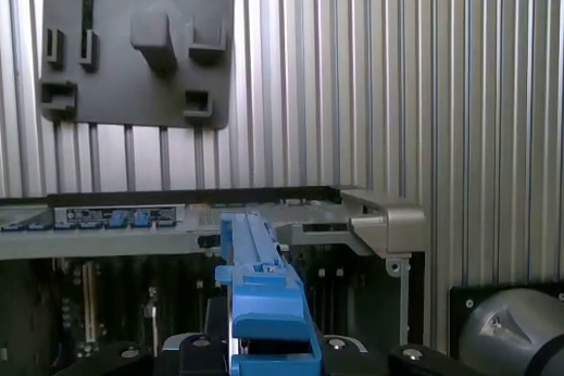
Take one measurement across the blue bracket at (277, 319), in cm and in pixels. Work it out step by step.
Actual size ≈ 2.0 cm
Opposite edges: (230, 327), (310, 315)
Size in the image = √((310 − 230)² + (327 − 315)²) = 81 px
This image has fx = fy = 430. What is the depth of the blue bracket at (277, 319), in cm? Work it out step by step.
Distance = focal length × actual size ÷ size in the image = 430 × 2.0 ÷ 81 = 10.6 cm
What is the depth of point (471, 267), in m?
0.52
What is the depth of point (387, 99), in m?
0.50
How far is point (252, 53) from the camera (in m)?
0.48
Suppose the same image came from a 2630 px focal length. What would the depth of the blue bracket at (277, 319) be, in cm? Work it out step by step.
Distance = focal length × actual size ÷ size in the image = 2630 × 2.0 ÷ 81 = 64.9 cm
